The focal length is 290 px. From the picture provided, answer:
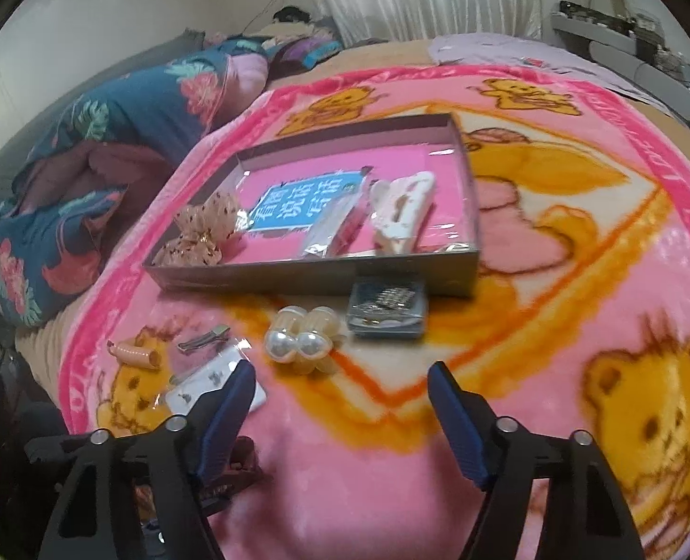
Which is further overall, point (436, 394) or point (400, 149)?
point (400, 149)

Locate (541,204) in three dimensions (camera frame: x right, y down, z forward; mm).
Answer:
(172, -68, 204)

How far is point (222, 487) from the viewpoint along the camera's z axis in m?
0.117

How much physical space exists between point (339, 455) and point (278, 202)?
0.832 ft

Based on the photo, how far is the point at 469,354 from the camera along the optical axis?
0.479ft

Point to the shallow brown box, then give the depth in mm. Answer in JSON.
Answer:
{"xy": [316, 271], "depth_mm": 180}

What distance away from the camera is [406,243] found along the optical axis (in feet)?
0.609

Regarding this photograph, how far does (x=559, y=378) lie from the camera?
0.390 feet

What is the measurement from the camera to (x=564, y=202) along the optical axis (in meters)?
0.197

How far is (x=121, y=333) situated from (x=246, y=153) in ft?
0.966

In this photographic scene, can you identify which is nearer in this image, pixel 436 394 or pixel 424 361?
pixel 436 394

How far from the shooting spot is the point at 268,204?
0.303m

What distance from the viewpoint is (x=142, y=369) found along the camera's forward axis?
20.1 cm

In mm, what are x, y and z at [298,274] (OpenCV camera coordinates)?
(-31, -3, 187)

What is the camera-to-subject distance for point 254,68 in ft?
2.578

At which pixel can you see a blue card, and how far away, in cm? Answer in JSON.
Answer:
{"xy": [302, 202], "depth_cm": 28.2}

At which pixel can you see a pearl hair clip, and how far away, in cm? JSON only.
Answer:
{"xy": [297, 346], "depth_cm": 15.5}

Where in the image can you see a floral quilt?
(109, 125)

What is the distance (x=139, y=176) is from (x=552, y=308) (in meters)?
0.737

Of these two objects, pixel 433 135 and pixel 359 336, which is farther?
pixel 433 135

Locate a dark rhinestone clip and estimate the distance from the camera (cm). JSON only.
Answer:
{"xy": [387, 306], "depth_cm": 16.0}

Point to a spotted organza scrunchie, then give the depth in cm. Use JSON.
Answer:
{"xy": [203, 233], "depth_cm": 24.7}

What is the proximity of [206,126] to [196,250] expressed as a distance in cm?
45.0
